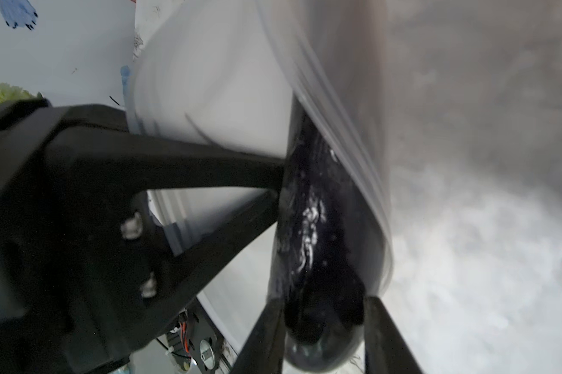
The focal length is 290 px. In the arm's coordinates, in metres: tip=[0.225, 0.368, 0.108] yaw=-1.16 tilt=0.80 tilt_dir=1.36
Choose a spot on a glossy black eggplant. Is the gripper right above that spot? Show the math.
Glossy black eggplant: at (328, 246)
Spot straight below the gripper: (317, 316)
Gap right in the picture ≈ 0.006 m
Gap up in the picture ≈ 0.024 m
Picture right, in the arm's axes = (cos(yaw), sin(yaw)) = (cos(-1.16), sin(-1.16)) = (0.399, -0.917)
Picture up, in the arm's axes = (-sin(yaw), cos(yaw)) = (0.917, 0.399)
Move = gap right × picture right + gap up × picture up = 0.006 × (0.399, -0.917) + 0.024 × (0.917, 0.399) = (0.024, 0.004) m
Goal = tip + move = (0.225, 0.368) + (0.024, 0.004) = (0.249, 0.372) m
Distance to move = √(0.024² + 0.004²) = 0.024 m
Lined up (within 0.02 m)? 0.024 ≥ 0.02, so no
